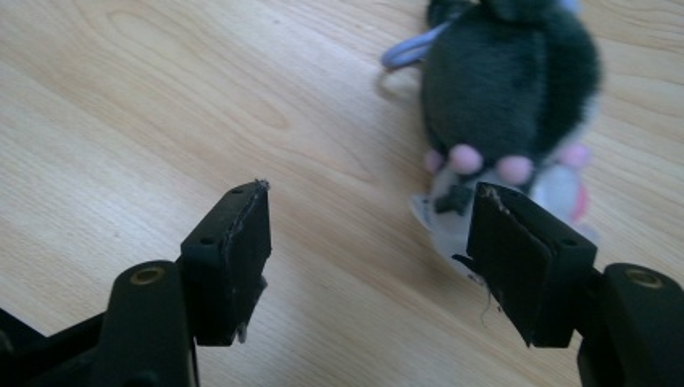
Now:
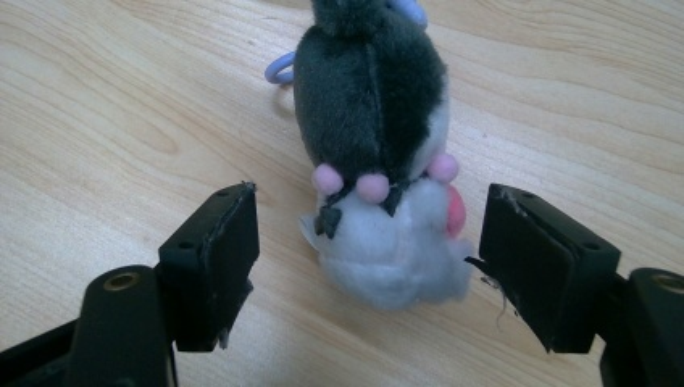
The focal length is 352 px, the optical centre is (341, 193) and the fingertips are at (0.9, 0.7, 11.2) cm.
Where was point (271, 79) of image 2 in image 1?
[385, 63]
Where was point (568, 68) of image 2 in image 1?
[671, 68]
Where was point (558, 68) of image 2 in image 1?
[661, 67]
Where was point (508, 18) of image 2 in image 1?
[612, 15]
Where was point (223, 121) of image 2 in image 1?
[331, 101]
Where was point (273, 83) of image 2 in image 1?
[383, 66]
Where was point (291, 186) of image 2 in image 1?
[395, 167]
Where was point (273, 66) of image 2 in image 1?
[394, 50]
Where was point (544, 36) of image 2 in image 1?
[647, 34]
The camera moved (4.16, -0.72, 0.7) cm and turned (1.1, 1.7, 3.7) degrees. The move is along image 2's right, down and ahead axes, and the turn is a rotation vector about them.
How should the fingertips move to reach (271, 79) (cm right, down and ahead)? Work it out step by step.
Match in image 1: (385, 63)
Lens distortion: small
With the camera's turn undone = (385, 63) rotated by (-1.1, -1.7, -3.7) degrees = (366, 69)
Shift in x = 366 − 271 = 95 px
Pixels from centre = 366 − 341 = 25 px
Depth = (focal length × move right − pixels from centre × move ahead) ÷ shift = (352 × 4.16 − 25 × 0.7) ÷ 95 = (1464.32 − 17.5) ÷ 95 = 1446.82 ÷ 95 = 15.2 cm
Right of the camera = (x − centre x) × depth ÷ focal length = (271 − 341) × 15.2 ÷ 352 = -3.0 cm
Down from the camera = (y − centre y) × depth ÷ focal length = (79 − 193) × 15.2 ÷ 352 = -4.9 cm
From the fingertips = (right, down, depth) − fingertips = (-3.0, -4.9, 15.2) − (0.9, 0.7, 11.2) = (-3.9, -5.6, 4.0) cm
Is that point where the fingertips would close? no
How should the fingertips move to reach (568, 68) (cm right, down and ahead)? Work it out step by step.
Match in image 1: (671, 68)
Lens distortion: small
With the camera's turn undone = (671, 68) rotated by (-1.1, -1.7, -3.7) degrees = (642, 59)
Shift in x = 642 − 568 = 74 px
Pixels from centre = 642 − 341 = 301 px
Depth = (focal length × move right − pixels from centre × move ahead) ÷ shift = (352 × 4.16 − 301 × 0.7) ÷ 74 = (1464.32 − 210.7) ÷ 74 = 1253.62 ÷ 74 = 16.9 cm
Right of the camera = (x − centre x) × depth ÷ focal length = (568 − 341) × 16.9 ÷ 352 = 10.9 cm
Down from the camera = (y − centre y) × depth ÷ focal length = (68 − 193) × 16.9 ÷ 352 = -6.0 cm
From the fingertips = (right, down, depth) − fingertips = (10.9, -6.0, 16.9) − (0.9, 0.7, 11.2) = (10.0, -6.7, 5.7) cm
Is that point where the fingertips would close? no
